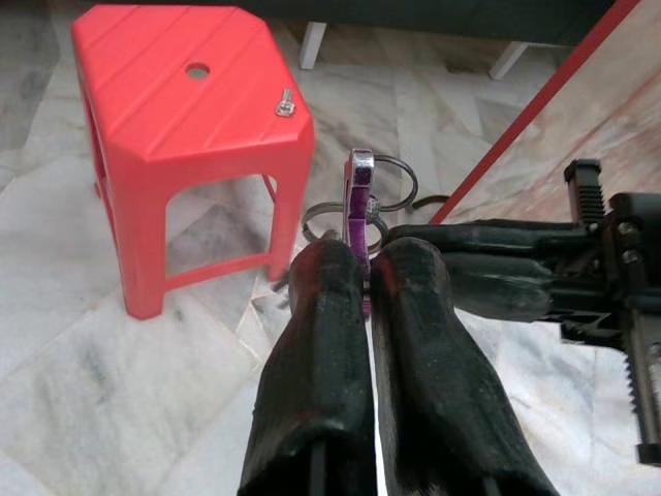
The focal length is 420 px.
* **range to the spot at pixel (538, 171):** 0.60 m
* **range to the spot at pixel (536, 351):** 1.05 m
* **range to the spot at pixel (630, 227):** 0.15 m
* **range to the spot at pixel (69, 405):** 0.72 m
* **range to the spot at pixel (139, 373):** 0.77 m
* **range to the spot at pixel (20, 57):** 0.99 m
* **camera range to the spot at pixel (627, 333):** 0.14 m
